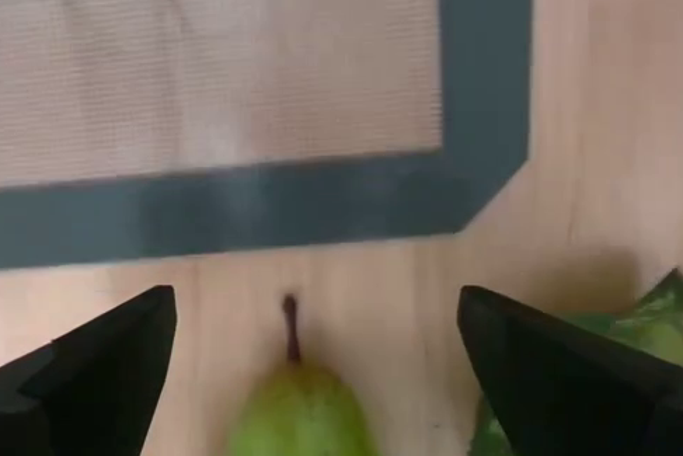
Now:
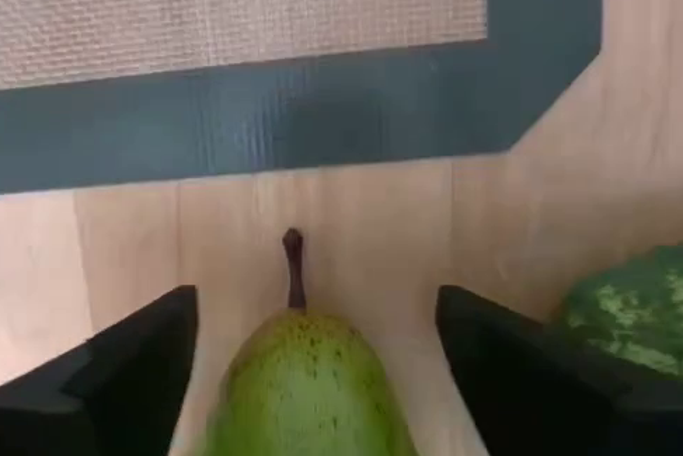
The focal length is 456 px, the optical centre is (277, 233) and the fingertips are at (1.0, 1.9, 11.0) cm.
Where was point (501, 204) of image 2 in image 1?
[454, 272]
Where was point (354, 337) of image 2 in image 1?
[340, 388]
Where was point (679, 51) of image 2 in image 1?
[588, 159]
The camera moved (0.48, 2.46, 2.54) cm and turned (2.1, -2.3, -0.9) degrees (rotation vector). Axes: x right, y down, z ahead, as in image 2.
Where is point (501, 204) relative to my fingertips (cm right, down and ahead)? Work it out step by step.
In image 1: (454, 272)
Lens distortion: small
With the camera's turn undone = (454, 272) rotated by (-2.1, 2.3, 0.9) degrees = (475, 293)
Shift in y = 293 - 204 = 89 px
Pixels from centre = 293 - 233 = 60 px
Depth = (focal length * move down - pixels from centre * move ahead) / shift = (456 * 2.46 - 60 * 2.54) / 89 = (1121.76 - 152.4) / 89 = 969.36 / 89 = 10.9 cm
Right of the camera = (x - centre x) * depth / focal length = (501 - 277) * 10.9 / 456 = 5.4 cm
Down from the camera = (y - centre y) * depth / focal length = (204 - 233) * 10.9 / 456 = -0.7 cm
Offset = (right, down, depth) - fingertips = (5.4, -0.7, 10.9) - (1.0, 1.9, 11.0) = (4.4, -2.6, -0.1) cm
Would the fingertips close on that exact spot? no
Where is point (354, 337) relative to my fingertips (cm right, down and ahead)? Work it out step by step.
In image 1: (340, 388)
Lens distortion: small
With the camera's turn undone = (340, 388) rotated by (-2.1, 2.3, 0.9) degrees = (357, 409)
Shift in y = 409 - 337 = 72 px
Pixels from centre = 409 - 233 = 176 px
Depth = (focal length * move down - pixels from centre * move ahead) / shift = (456 * 2.46 - 176 * 2.54) / 72 = (1121.76 - 447.04) / 72 = 674.72 / 72 = 9.4 cm
Right of the camera = (x - centre x) * depth / focal length = (354 - 277) * 9.4 / 456 = 1.6 cm
Down from the camera = (y - centre y) * depth / focal length = (337 - 233) * 9.4 / 456 = 2.1 cm
Offset = (right, down, depth) - fingertips = (1.6, 2.1, 9.4) - (1.0, 1.9, 11.0) = (0.6, 0.2, -1.6) cm
Would the fingertips close on that exact spot? yes
